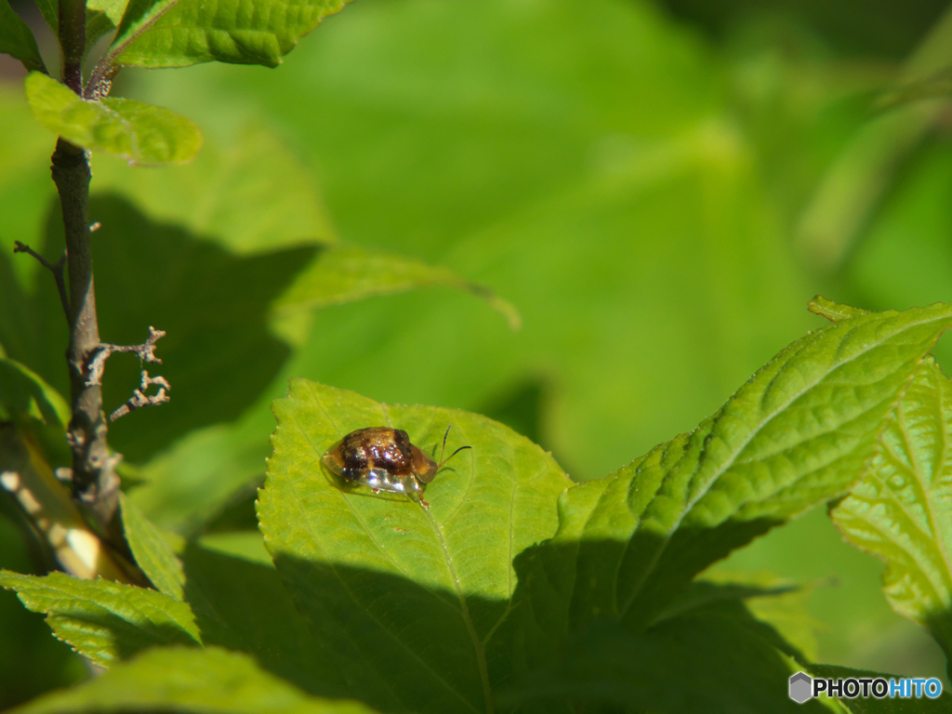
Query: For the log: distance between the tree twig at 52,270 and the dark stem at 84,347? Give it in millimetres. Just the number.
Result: 6
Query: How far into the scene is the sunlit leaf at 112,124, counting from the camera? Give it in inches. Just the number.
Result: 3.1
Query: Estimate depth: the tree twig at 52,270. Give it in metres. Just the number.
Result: 0.091
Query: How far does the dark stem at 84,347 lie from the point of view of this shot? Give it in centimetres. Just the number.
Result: 9.1
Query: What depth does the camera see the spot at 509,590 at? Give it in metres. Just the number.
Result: 0.093
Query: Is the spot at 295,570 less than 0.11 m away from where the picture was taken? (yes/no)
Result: yes
